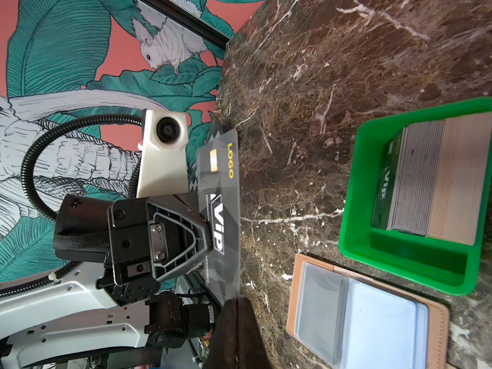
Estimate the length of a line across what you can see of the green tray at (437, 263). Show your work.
Physical size: about 13.1 cm
Edge pixels: (405, 278), (429, 108)
Size in the image = sqrt((429 - 405)^2 + (278 - 108)^2) = 172 px
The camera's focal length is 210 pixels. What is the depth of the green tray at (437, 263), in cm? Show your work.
Distance = focal length * physical size / size in the image = 210 * 13.1 / 172 = 16.0 cm
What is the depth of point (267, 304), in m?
0.343
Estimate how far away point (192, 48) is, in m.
0.712
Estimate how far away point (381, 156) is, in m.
0.223
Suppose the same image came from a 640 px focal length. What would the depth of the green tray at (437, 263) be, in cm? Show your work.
Distance = focal length * physical size / size in the image = 640 * 13.1 / 172 = 48.7 cm
